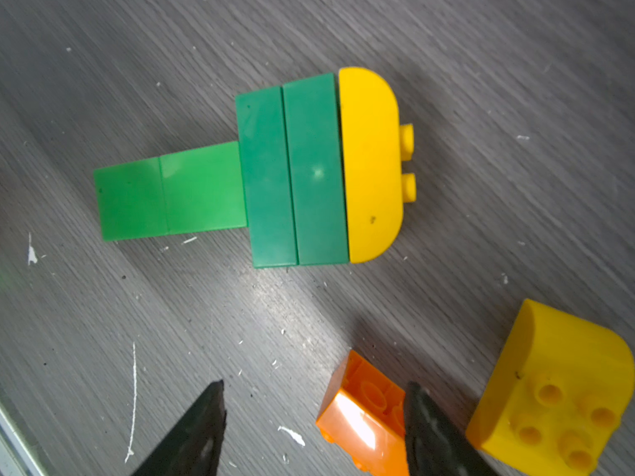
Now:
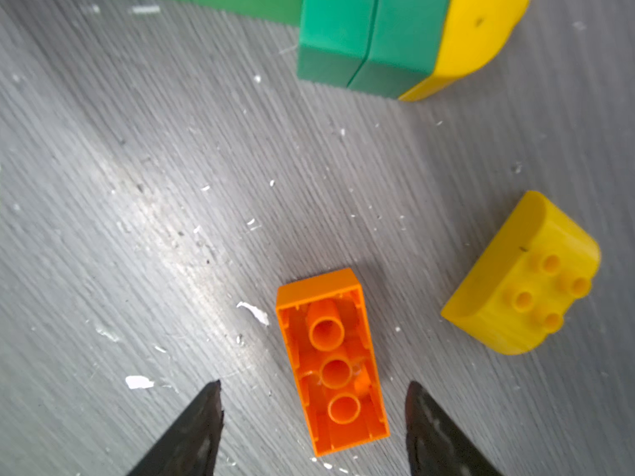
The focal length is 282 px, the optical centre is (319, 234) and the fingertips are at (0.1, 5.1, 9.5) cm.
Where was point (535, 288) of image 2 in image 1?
[542, 421]
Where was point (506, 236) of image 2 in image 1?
[507, 354]
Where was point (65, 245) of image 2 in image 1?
[169, 390]
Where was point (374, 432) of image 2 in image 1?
out of view
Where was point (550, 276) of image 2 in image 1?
[556, 407]
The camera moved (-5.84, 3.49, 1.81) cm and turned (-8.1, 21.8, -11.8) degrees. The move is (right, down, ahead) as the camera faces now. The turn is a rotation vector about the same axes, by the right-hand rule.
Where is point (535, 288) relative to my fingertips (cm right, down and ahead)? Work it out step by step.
Match in image 1: (542, 421)
Lens distortion: small
Without the rotation = (542, 421) rotated by (8.1, -21.8, 11.8) degrees = (366, 366)
Parallax in x = 366 − 535 = -169 px
Pixels from centre = 366 − 319 = 47 px
Depth = (focal length × move right − pixels from centre × move ahead) / parallax = (282 × (-5.84) − 47 × 1.81) / (-169) = (-1646.88 − 85.07) / (-169) = -1731.95 / (-169) = 10.2 cm
Right of the camera ≈ 7.8 cm
Down from the camera ≈ 1.8 cm
From the fingertips = (right, down, depth) − fingertips = (7.8, 1.8, 10.2) − (0.1, 5.1, 9.5) = (7.7, -3.3, 0.7) cm
Between the fingers? no
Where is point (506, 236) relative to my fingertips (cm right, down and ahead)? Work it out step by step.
Match in image 1: (507, 354)
Lens distortion: small
Without the rotation = (507, 354) rotated by (8.1, -21.8, 11.8) degrees = (355, 316)
Parallax in x = 355 − 506 = -151 px
Pixels from centre = 355 − 319 = 36 px
Depth = (focal length × move right − pixels from centre × move ahead) / parallax = (282 × (-5.84) − 36 × 1.81) / (-151) = (-1646.88 − 65.16) / (-151) = -1712.04 / (-151) = 11.3 cm
Right of the camera = (x − centre x) × depth / focal length = (506 − 319) × 11.3 / 282 = 7.5 cm
Down from the camera = (y − centre y) × depth / focal length = (236 − 234) × 11.3 / 282 = 0.1 cm
From the fingertips = (right, down, depth) − fingertips = (7.5, 0.1, 11.3) − (0.1, 5.1, 9.5) = (7.4, -5.0, 1.8) cm
Between the fingers? no
